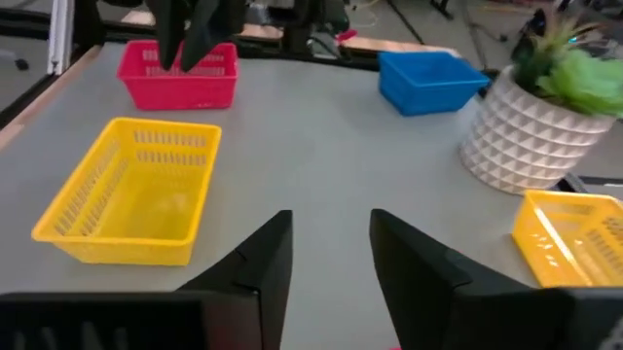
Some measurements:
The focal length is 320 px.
Operator: Could the gripper sweep through the whole left half of the photo and hit the yellow basket near (x=122, y=217)?
Robot: yes
Operator: Would tapping the red basket near (x=200, y=88) from the left move it closer to the middle of the image?
Robot: yes
